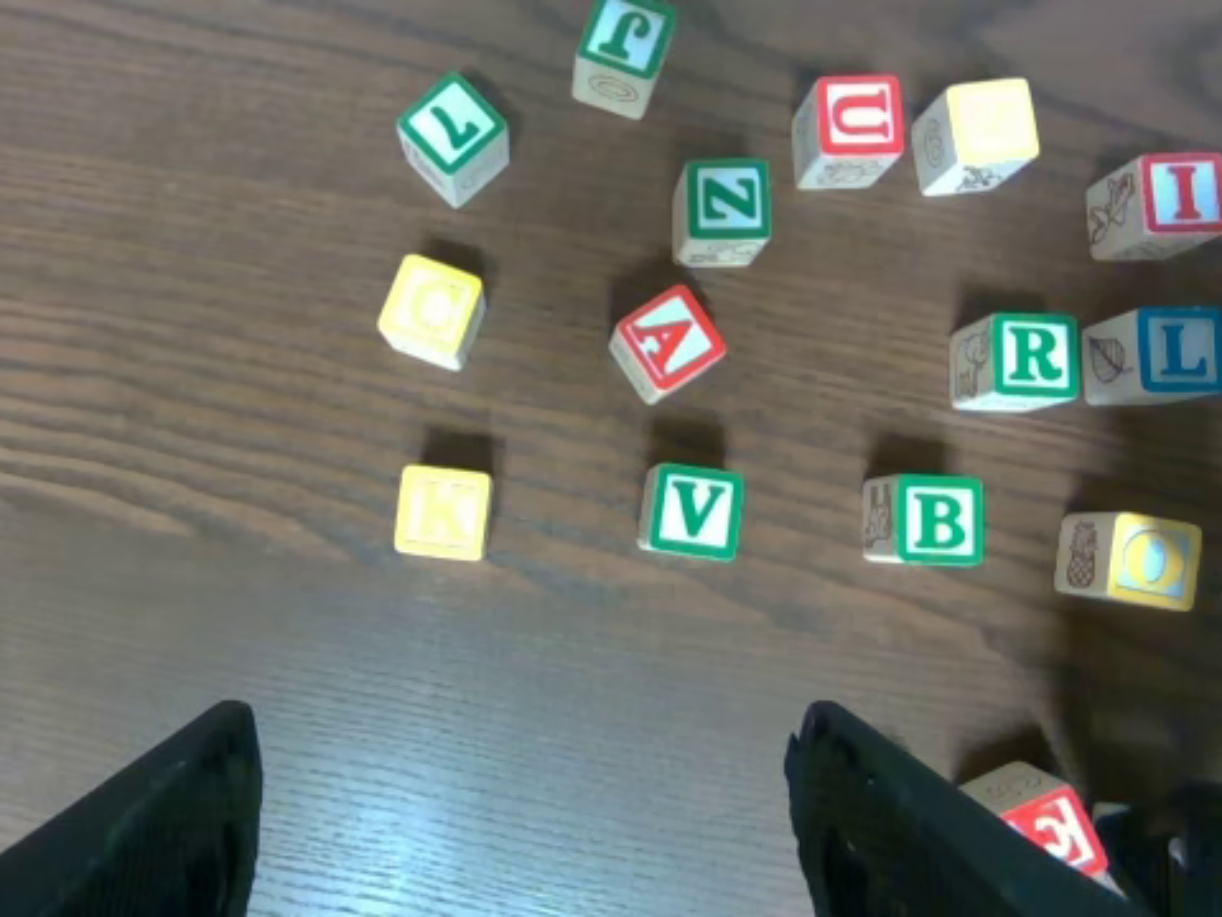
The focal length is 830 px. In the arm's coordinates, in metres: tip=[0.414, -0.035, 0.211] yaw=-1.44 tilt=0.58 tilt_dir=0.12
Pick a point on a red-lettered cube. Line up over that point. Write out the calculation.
Red-lettered cube: at (668, 345)
Going straight down, the gripper lands at: (508, 620)
Error right in the picture ≈ 0.055 m
Error up in the picture ≈ 0.097 m
Picture right, in the arm's axes = (cos(yaw), sin(yaw)) = (cos(-1.44), sin(-1.44)) = (0.130, -0.991)
Picture up, in the arm's axes = (-sin(yaw), cos(yaw)) = (0.991, 0.130)
Move = error right × picture right + error up × picture up = 0.055 × (0.130, -0.991) + 0.097 × (0.991, 0.130) = (0.103, -0.042) m
New position = tip + move = (0.414, -0.035) + (0.103, -0.042) = (0.517, -0.077) m
Length of the move = √(0.103² + (-0.042)²) = 0.111 m
Lined up before the move (within 0.02 m)? 0.111 ≥ 0.02, so no
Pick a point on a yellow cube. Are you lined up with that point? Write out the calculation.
Yellow cube: at (436, 306)
Going straight down, the gripper lands at: (508, 620)
Error right in the picture ≈ -0.026 m
Error up in the picture ≈ 0.109 m
Picture right, in the arm's axes = (cos(yaw), sin(yaw)) = (cos(-1.44), sin(-1.44)) = (0.130, -0.991)
Picture up, in the arm's axes = (-sin(yaw), cos(yaw)) = (0.991, 0.130)
Move = error right × picture right + error up × picture up = -0.026 × (0.130, -0.991) + 0.109 × (0.991, 0.130) = (0.105, 0.040) m
New position = tip + move = (0.414, -0.035) + (0.105, 0.040) = (0.519, 0.005) m
Length of the move = √(0.105² + 0.040²) = 0.112 m
Lined up (within 0.02 m)? 0.112 ≥ 0.02, so no
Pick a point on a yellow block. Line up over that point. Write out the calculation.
Yellow block: at (441, 531)
Going straight down, the gripper lands at: (508, 620)
Error right in the picture ≈ -0.023 m
Error up in the picture ≈ 0.031 m
Picture right, in the arm's axes = (cos(yaw), sin(yaw)) = (cos(-1.44), sin(-1.44)) = (0.130, -0.991)
Picture up, in the arm's axes = (-sin(yaw), cos(yaw)) = (0.991, 0.130)
Move = error right × picture right + error up × picture up = -0.023 × (0.130, -0.991) + 0.031 × (0.991, 0.130) = (0.028, 0.027) m
New position = tip + move = (0.414, -0.035) + (0.028, 0.027) = (0.442, -0.008) m
Length of the move = √(0.028² + 0.027²) = 0.039 m
Lined up before the move (within 0.02 m)? 0.039 ≥ 0.02, so no
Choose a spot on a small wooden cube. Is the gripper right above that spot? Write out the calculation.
Small wooden cube: at (978, 126)
Going straight down, the gripper lands at: (508, 620)
Error right in the picture ≈ 0.167 m
Error up in the picture ≈ 0.178 m
Picture right, in the arm's axes = (cos(yaw), sin(yaw)) = (cos(-1.44), sin(-1.44)) = (0.130, -0.991)
Picture up, in the arm's axes = (-sin(yaw), cos(yaw)) = (0.991, 0.130)
Move = error right × picture right + error up × picture up = 0.167 × (0.130, -0.991) + 0.178 × (0.991, 0.130) = (0.198, -0.142) m
New position = tip + move = (0.414, -0.035) + (0.198, -0.142) = (0.612, -0.177) m
Length of the move = √(0.198² + (-0.142)²) = 0.244 m
Lined up (within 0.02 m)? 0.244 ≥ 0.02, so no
